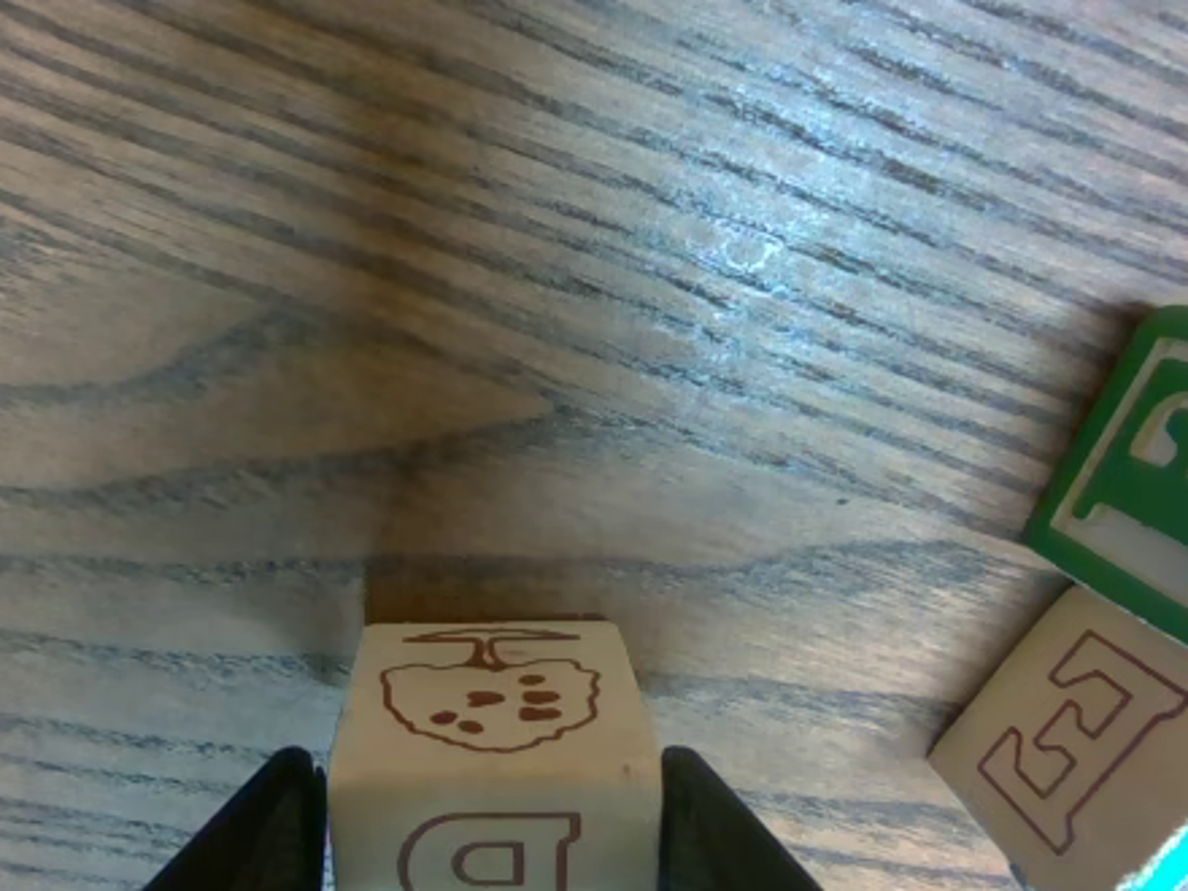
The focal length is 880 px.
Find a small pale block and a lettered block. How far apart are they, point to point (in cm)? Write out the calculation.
Small pale block: pixel (1183, 511), depth ≈ 8.1 cm
Lettered block: pixel (495, 765), depth ≈ 8.3 cm
Gap in the image plane ≈ 6.9 cm
Depth gap = 8.3 − 8.1 = 0.2 cm
Straight-line distance = √(gap in the image plane² + depth gap²) = √(6.9² + 0.2²) = 6.9 cm
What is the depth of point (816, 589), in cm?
10.5
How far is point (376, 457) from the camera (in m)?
0.10
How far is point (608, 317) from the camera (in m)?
0.10
